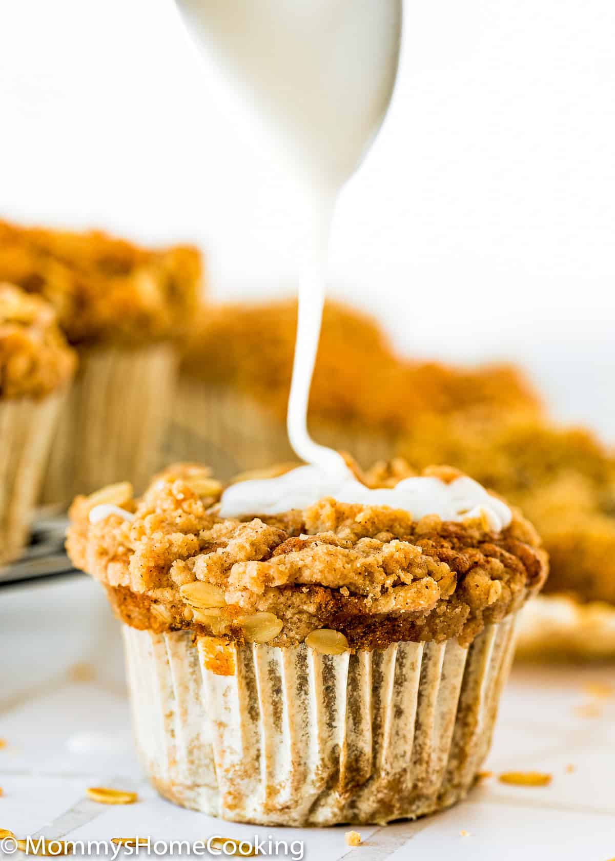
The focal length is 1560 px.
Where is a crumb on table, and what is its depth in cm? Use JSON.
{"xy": [526, 778], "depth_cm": 27.2}
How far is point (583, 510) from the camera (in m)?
0.36
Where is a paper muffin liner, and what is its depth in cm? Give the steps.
Location: (316, 726)
Opposite edges: (137, 726), (492, 722)
Size in the image = √((492 - 137)² + (726 - 722)²) = 355 px
Real size ≈ 5.7 cm
Distance from the camera = focal length · real size / size in the image = 1560 · 5.7 / 355 = 25.0 cm
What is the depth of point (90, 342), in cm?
37.0
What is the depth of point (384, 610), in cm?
23.5
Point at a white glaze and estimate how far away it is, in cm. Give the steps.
Location: (355, 492)
Opposite edges: (226, 492), (507, 507)
Size in the image = √((507 - 226)² + (507 - 492)²) = 281 px
Real size ≈ 4.7 cm
Distance from the camera = focal length · real size / size in the image = 1560 · 4.7 / 281 = 26.1 cm
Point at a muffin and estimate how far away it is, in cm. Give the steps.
Location: (308, 648)
Opposite edges: (74, 561), (501, 682)
Size in the image = √((501 - 74)² + (682 - 561)²) = 444 px
Real size ≈ 7.0 cm
Distance from the camera = focal length · real size / size in the image = 1560 · 7.0 / 444 = 24.6 cm
